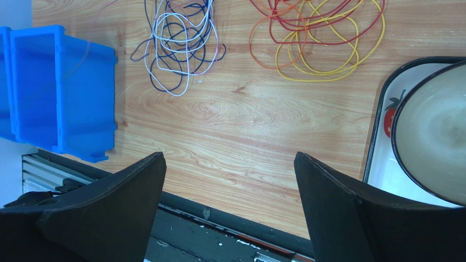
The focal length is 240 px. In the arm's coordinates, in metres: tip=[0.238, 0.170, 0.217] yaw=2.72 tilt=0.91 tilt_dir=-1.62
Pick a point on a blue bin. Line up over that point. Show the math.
Blue bin: at (60, 87)
Going straight down, the gripper lands at: (292, 133)
Offset right in the image ≈ -0.350 m
Offset up in the image ≈ 0.075 m
Image right, in the arm's axes = (cos(yaw), sin(yaw)) = (cos(2.72), sin(2.72)) = (-0.912, 0.409)
Image up, in the arm's axes = (-sin(yaw), cos(yaw)) = (-0.409, -0.912)
Move = offset right · image right + offset up · image up = -0.350 · (-0.912, 0.409) + 0.075 · (-0.409, -0.912) = (0.289, -0.212) m
New position = tip + move = (0.238, 0.170) + (0.289, -0.212) = (0.527, -0.042) m
Length of the move = √(0.289² + (-0.212)²) = 0.358 m
Already lined up (within 0.02 m)? 0.358 ≥ 0.02, so no
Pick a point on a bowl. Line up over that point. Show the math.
Bowl: at (437, 131)
Going straight down, the gripper lands at: (292, 133)
Offset right in the image ≈ 0.157 m
Offset up in the image ≈ 0.008 m
Image right, in the arm's axes = (cos(yaw), sin(yaw)) = (cos(2.72), sin(2.72)) = (-0.912, 0.409)
Image up, in the arm's axes = (-sin(yaw), cos(yaw)) = (-0.409, -0.912)
Move = offset right · image right + offset up · image up = 0.157 · (-0.912, 0.409) + 0.008 · (-0.409, -0.912) = (-0.146, 0.057) m
New position = tip + move = (0.238, 0.170) + (-0.146, 0.057) = (0.092, 0.227) m
Length of the move = √((-0.146)² + 0.057²) = 0.157 m
Already lined up (within 0.02 m)? 0.157 ≥ 0.02, so no
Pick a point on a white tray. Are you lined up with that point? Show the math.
White tray: at (377, 125)
Going straight down, the gripper lands at: (292, 133)
Offset right in the image ≈ 0.101 m
Offset up in the image ≈ 0.014 m
Image right, in the arm's axes = (cos(yaw), sin(yaw)) = (cos(2.72), sin(2.72)) = (-0.912, 0.409)
Image up, in the arm's axes = (-sin(yaw), cos(yaw)) = (-0.409, -0.912)
Move = offset right · image right + offset up · image up = 0.101 · (-0.912, 0.409) + 0.014 · (-0.409, -0.912) = (-0.098, 0.029) m
New position = tip + move = (0.238, 0.170) + (-0.098, 0.029) = (0.140, 0.199) m
Length of the move = √((-0.098)² + 0.029²) = 0.102 m
Lined up (within 0.02 m)? 0.102 ≥ 0.02, so no
